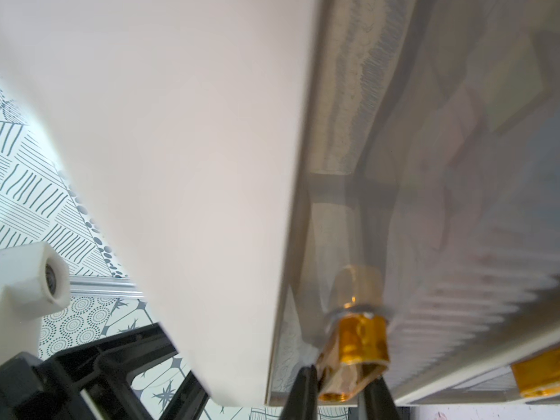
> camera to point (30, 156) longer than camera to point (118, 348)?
Yes.
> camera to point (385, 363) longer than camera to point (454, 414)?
No.
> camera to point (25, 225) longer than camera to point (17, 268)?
Yes.
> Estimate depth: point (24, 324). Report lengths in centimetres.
18.0 centimeters.
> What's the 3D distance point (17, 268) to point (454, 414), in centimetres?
42.4 centimeters
